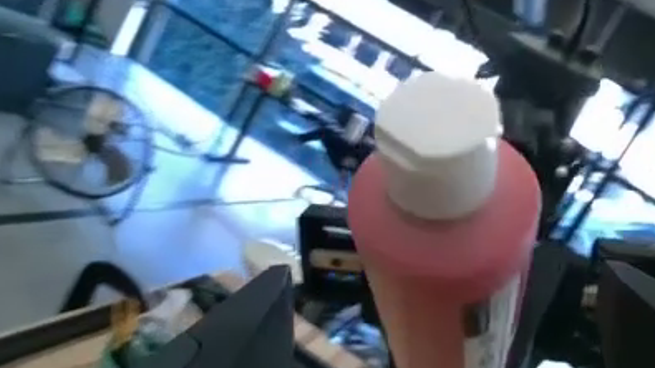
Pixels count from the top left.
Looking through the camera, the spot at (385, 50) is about 185.5 in away.
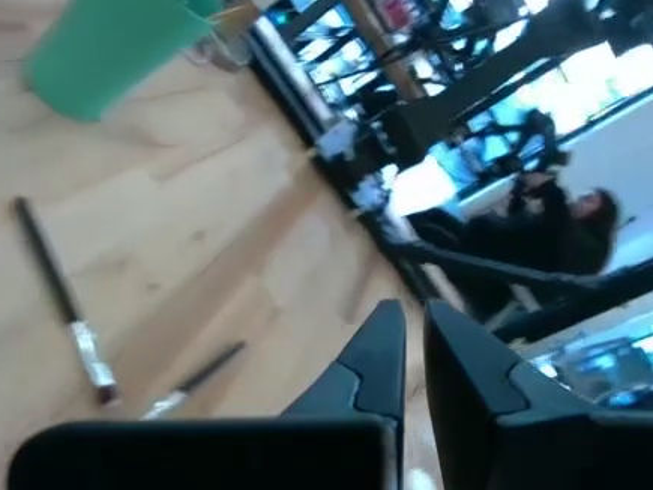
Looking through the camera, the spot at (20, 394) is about 10.2 in away.
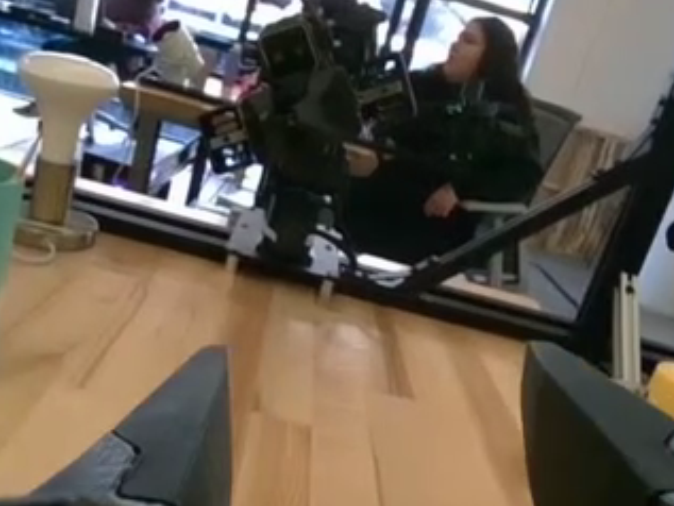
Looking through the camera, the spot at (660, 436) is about 2.9 in away.
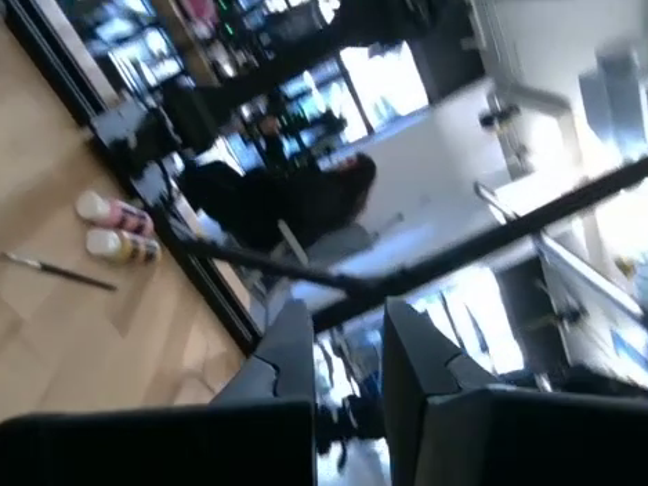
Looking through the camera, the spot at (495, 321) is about 192.2 in away.
